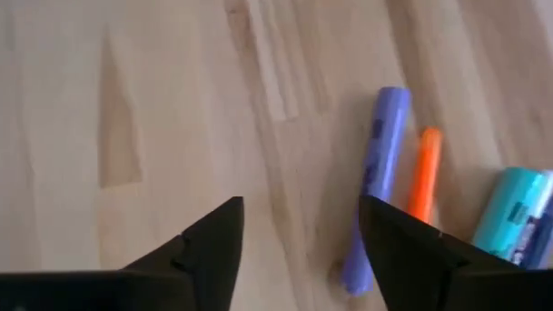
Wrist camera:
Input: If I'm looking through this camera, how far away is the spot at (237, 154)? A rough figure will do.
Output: Its depth is about 195 mm.
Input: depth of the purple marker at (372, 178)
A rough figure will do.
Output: Roughly 170 mm.
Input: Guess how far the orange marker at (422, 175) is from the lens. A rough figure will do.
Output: Maybe 174 mm.
